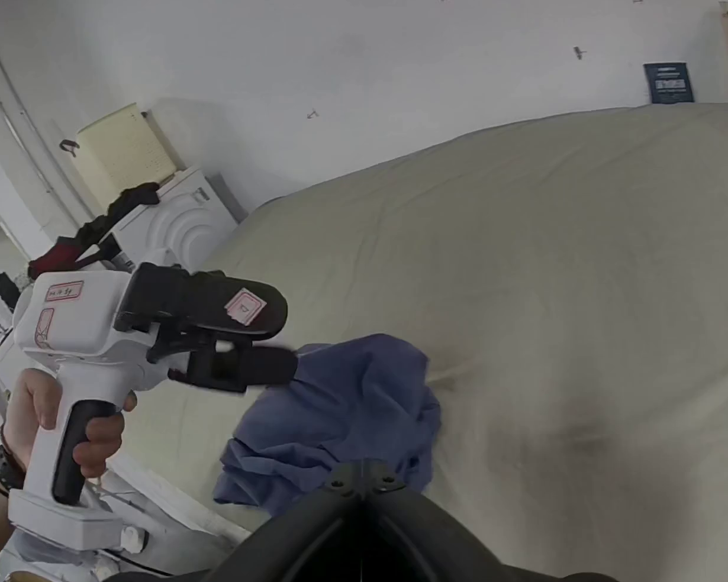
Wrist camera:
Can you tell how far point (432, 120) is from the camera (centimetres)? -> 106.7 cm
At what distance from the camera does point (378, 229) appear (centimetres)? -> 66.9 cm
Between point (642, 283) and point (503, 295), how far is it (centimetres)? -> 16.9 cm
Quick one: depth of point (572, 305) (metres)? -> 0.320 m
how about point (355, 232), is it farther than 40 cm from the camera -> yes
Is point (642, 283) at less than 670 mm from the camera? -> yes
